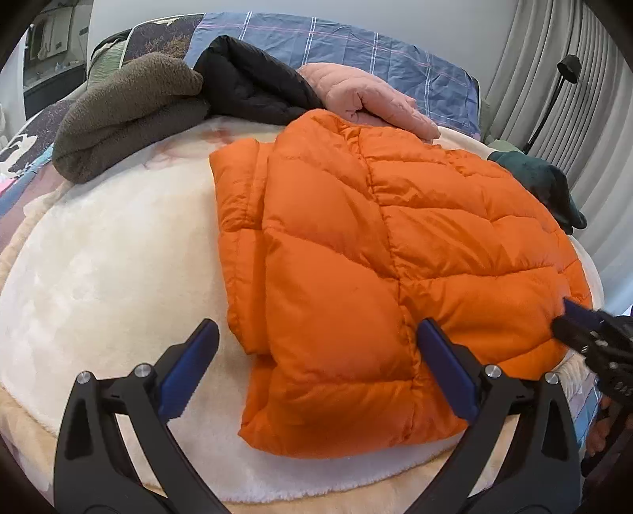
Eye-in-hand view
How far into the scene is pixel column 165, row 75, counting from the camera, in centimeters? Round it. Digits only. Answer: 20
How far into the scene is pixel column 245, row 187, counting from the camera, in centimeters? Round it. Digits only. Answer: 14
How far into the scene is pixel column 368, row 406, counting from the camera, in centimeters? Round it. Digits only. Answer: 7
